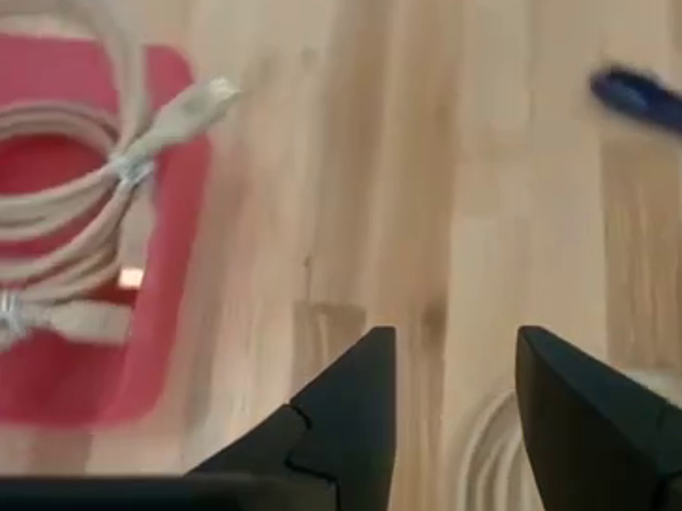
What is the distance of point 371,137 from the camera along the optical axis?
36.5cm

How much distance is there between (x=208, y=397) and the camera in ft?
1.059

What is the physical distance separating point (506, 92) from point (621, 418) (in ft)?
1.088

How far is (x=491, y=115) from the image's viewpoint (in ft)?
1.193

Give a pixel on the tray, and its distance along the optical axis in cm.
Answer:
(169, 285), 33.3 cm

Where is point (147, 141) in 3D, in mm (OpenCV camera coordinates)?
(-86, -51, 283)

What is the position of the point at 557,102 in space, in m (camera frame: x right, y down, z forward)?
(0.134, -0.095, 0.363)

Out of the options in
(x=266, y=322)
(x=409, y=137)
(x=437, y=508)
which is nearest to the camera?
(x=437, y=508)

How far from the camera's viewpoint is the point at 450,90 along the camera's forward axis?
371 mm

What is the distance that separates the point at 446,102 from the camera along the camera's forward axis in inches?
14.52

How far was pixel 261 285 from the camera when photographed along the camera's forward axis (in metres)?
0.340

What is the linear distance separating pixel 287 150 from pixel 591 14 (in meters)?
0.219

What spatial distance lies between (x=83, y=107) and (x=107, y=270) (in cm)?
11.3

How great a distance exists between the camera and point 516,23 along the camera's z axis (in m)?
0.384

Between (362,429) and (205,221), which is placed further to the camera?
(205,221)

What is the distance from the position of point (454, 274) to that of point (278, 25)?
7.83 inches

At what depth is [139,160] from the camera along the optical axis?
0.930ft
